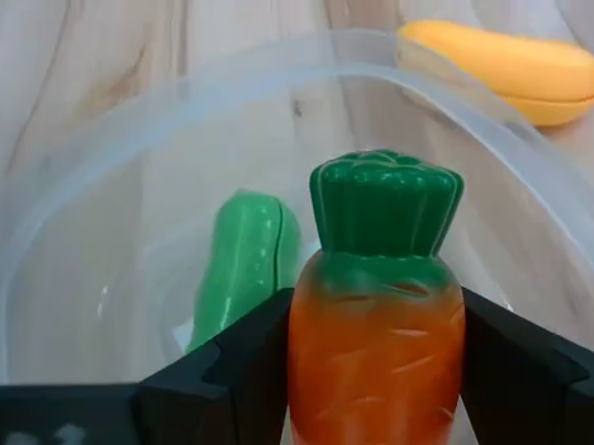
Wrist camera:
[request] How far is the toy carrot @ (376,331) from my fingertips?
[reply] 3.0 centimetres
